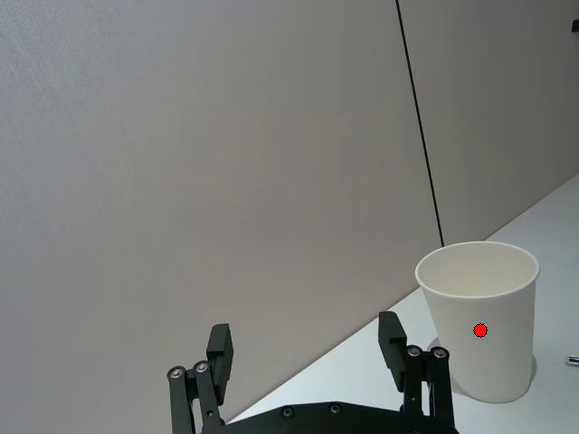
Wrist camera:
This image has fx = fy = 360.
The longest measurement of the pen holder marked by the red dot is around 5.1 in.
